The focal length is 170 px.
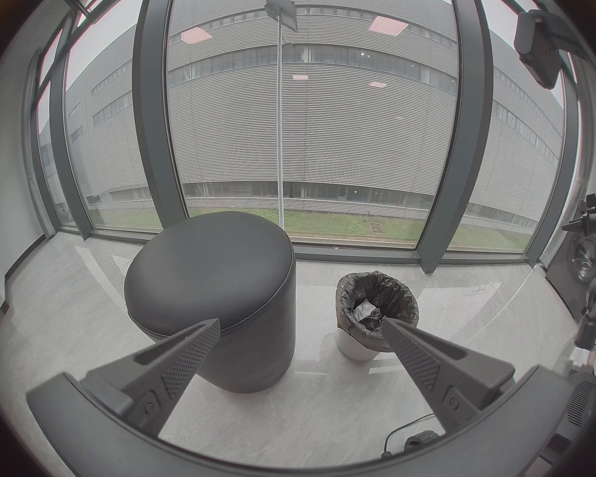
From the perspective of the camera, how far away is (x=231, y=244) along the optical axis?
28.3 cm

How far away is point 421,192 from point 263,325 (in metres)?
0.93

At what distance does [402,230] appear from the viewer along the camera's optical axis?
87.1 centimetres

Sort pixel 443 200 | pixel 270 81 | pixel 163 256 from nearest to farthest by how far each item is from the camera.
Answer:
pixel 163 256 < pixel 270 81 < pixel 443 200

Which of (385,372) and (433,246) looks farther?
(433,246)

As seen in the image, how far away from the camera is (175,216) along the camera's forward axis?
0.83m

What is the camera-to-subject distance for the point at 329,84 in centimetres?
54.1

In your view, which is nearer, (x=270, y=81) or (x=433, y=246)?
(x=270, y=81)

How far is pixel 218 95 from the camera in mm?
580

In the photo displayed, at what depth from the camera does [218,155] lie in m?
0.73

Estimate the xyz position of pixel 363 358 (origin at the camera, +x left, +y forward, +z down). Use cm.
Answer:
(-21.3, 47.3, 39.1)

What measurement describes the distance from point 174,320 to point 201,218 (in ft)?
0.82

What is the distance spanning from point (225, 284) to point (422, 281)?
0.96 metres

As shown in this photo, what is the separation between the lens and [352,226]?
88.8 centimetres

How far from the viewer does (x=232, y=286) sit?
0.21 metres

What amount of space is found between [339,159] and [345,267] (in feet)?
1.76

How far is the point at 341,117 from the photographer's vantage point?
61.2 cm

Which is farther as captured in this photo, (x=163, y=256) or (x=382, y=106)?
(x=382, y=106)

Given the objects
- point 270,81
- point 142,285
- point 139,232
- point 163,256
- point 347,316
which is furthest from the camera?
point 139,232

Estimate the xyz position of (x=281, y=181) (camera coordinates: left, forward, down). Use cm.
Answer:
(7.7, 78.2, -26.7)

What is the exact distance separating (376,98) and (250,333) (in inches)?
34.21

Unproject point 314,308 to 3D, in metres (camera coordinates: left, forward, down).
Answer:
(-0.067, 0.680, 0.289)

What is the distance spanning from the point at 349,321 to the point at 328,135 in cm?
69.5
